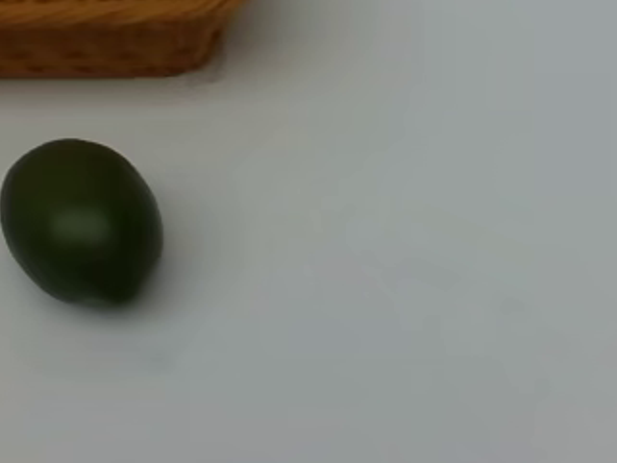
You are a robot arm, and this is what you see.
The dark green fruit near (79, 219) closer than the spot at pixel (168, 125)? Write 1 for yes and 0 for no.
1
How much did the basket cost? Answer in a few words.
Can't tell from the photo.
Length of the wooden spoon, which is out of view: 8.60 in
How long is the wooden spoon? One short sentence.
The wooden spoon is 8.60 in long.
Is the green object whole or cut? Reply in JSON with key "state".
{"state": "whole"}
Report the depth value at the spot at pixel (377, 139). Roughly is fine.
52 centimetres
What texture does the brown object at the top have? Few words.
A woven, wicker-like texture.
